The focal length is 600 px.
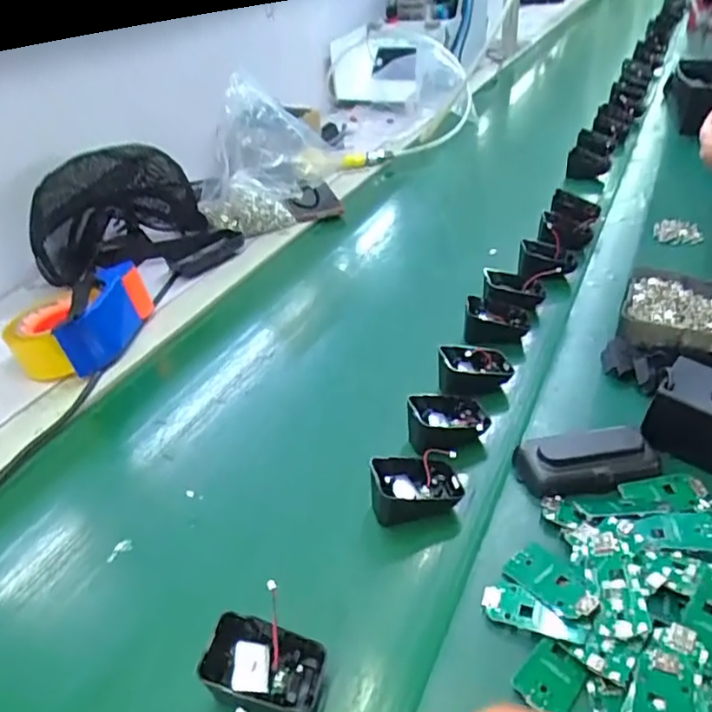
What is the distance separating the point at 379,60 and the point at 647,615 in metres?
1.438

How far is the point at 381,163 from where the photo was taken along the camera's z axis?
1123 mm

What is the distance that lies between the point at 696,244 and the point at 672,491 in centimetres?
48.6

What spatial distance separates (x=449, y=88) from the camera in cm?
137.0

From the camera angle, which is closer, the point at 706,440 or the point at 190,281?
the point at 706,440

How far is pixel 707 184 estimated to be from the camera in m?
0.935

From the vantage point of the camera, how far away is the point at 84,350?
62.3 cm

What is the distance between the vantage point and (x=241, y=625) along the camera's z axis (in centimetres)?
37.0

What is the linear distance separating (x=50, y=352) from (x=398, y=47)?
116.9 cm

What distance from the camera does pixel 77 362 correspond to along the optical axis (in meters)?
0.620

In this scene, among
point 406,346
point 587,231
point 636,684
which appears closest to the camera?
point 636,684

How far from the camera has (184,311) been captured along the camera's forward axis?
749 millimetres

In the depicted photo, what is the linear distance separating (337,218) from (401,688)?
2.335ft

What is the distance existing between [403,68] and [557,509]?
3.982 feet

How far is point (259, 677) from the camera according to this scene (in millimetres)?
356

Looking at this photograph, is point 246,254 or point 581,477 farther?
point 246,254

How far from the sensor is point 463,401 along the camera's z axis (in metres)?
0.536

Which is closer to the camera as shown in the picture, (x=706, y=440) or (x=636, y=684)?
(x=636, y=684)

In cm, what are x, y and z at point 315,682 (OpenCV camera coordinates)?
(-2.4, 19.4, 36.0)

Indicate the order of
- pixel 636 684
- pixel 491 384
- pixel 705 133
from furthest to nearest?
1. pixel 705 133
2. pixel 491 384
3. pixel 636 684

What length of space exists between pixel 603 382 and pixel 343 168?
70.8 cm

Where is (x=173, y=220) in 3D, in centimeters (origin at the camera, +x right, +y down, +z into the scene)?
(-28.1, -20.9, 92.8)

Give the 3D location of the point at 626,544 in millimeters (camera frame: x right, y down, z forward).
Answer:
(176, 123, 392)
